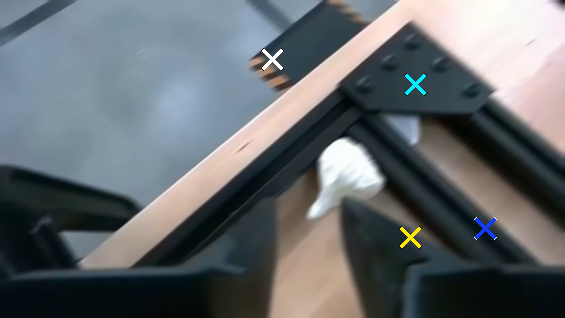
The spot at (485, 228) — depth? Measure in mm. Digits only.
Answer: 134
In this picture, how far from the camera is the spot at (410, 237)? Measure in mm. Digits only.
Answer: 72
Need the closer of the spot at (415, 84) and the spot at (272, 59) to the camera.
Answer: spot at (415, 84)
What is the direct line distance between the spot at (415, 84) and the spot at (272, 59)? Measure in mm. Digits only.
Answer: 1016
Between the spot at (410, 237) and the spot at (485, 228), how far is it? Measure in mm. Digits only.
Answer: 88
